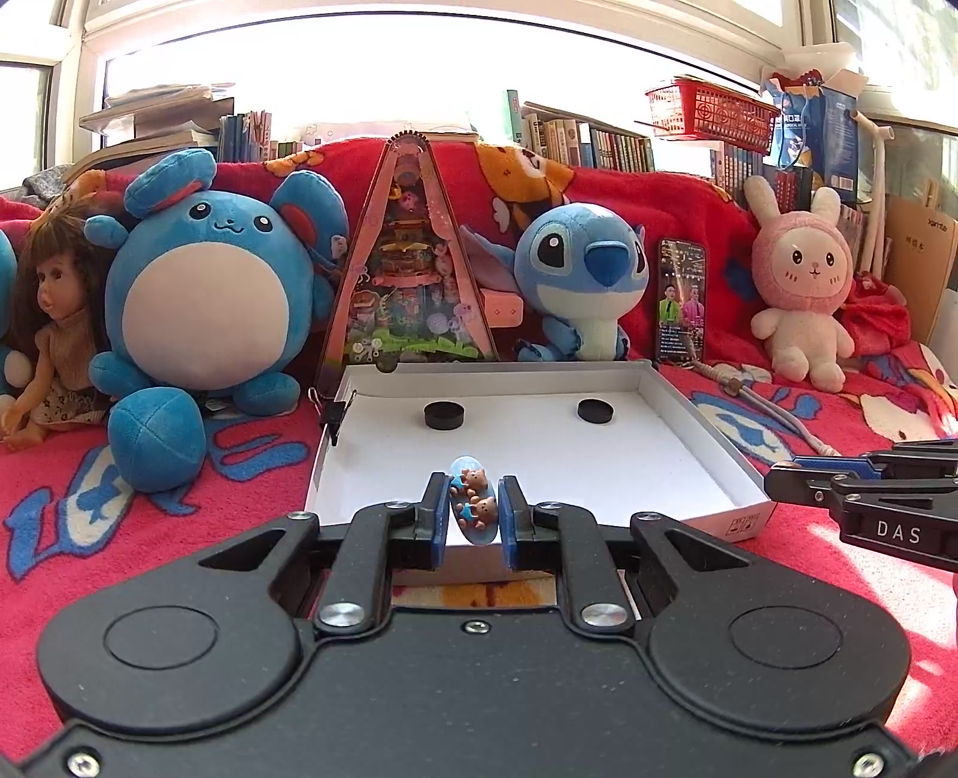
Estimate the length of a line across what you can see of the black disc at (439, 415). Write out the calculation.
Physical span ≈ 3.2 cm
Edges: (424, 415), (463, 415)
Span in pixels = 463 - 424 = 39 px
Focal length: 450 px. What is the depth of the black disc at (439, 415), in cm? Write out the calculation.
Distance from the camera = focal length × physical span / span in pixels = 450 × 3.2 / 39 = 36.9 cm
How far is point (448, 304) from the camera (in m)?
0.411
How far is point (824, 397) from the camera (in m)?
0.446
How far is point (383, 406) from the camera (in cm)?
39.6
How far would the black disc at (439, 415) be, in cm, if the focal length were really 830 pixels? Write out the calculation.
Distance from the camera = focal length × physical span / span in pixels = 830 × 3.2 / 39 = 68.1 cm
